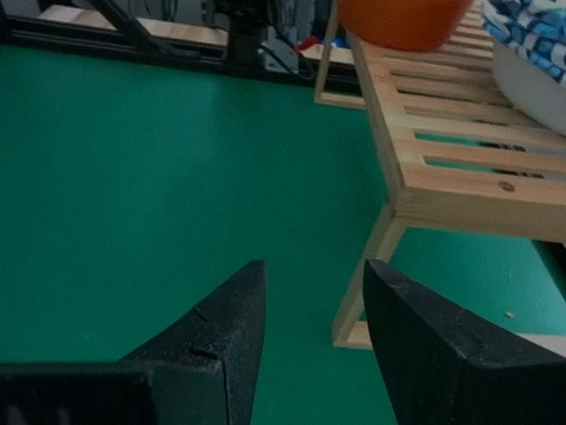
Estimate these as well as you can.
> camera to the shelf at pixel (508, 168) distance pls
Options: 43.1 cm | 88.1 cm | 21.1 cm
21.1 cm
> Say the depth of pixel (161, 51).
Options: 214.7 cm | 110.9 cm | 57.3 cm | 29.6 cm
57.3 cm
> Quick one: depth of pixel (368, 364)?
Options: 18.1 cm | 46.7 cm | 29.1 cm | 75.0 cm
29.1 cm
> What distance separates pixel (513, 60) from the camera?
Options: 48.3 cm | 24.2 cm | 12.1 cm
24.2 cm
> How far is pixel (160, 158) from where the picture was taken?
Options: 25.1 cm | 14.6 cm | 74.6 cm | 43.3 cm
43.3 cm
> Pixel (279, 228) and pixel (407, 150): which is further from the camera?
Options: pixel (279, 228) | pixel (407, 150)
pixel (279, 228)
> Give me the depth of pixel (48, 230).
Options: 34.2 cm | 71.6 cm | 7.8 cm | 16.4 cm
34.2 cm
